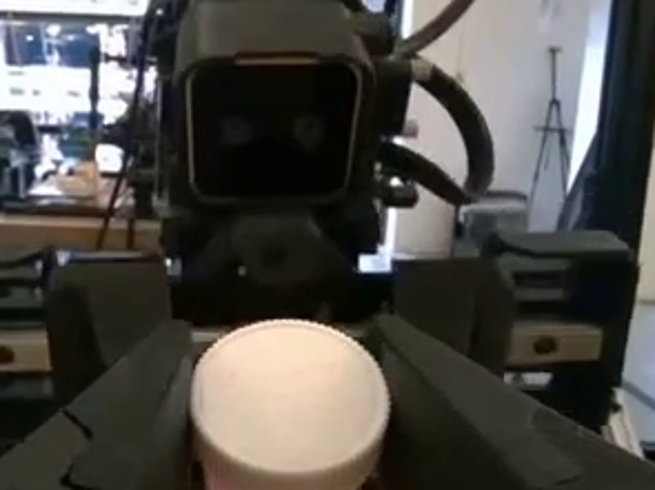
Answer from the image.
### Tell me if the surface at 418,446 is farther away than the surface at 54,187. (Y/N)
N

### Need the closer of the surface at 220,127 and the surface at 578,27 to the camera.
surface at 220,127

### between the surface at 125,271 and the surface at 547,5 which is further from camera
surface at 547,5

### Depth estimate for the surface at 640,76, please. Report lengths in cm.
63.7

